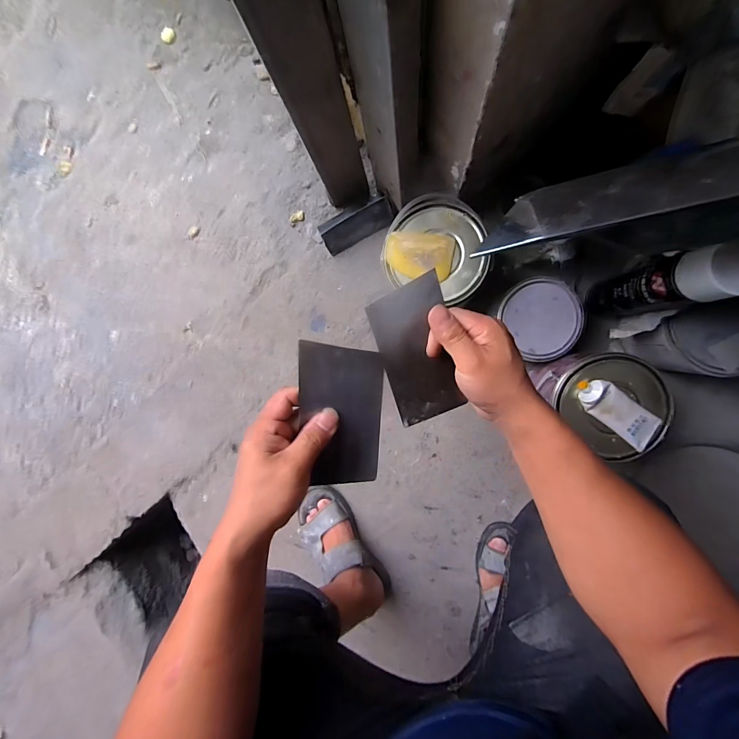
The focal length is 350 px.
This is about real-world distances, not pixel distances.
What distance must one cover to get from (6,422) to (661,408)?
1.33m

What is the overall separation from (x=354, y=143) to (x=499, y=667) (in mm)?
711

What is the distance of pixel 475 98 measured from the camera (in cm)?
36.3

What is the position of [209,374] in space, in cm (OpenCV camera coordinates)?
(-34.2, 1.0, 75.4)

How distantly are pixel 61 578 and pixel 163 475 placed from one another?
35.2 cm

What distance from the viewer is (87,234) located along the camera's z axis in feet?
2.92

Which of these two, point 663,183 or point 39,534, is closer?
point 663,183

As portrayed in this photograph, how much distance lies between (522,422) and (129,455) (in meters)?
0.83

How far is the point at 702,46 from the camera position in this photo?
336 millimetres

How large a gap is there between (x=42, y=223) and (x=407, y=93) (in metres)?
1.10

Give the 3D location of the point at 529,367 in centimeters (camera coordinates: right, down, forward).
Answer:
(29.4, -0.4, 64.7)

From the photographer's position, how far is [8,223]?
0.99 meters

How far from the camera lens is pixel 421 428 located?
2.287ft

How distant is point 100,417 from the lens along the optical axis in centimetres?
80.0

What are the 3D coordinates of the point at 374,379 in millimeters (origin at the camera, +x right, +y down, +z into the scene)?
(4, 9, 309)

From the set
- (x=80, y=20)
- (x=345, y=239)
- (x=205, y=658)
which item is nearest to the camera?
(x=205, y=658)

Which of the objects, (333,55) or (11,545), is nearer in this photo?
(333,55)

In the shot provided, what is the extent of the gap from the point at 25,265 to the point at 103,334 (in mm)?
385

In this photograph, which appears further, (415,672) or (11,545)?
(11,545)

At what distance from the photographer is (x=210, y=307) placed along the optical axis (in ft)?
2.48

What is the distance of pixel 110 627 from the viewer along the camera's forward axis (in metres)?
0.81

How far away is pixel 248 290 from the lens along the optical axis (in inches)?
29.25

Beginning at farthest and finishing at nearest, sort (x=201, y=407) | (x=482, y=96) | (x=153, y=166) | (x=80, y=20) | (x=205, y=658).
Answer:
(x=80, y=20)
(x=153, y=166)
(x=201, y=407)
(x=482, y=96)
(x=205, y=658)
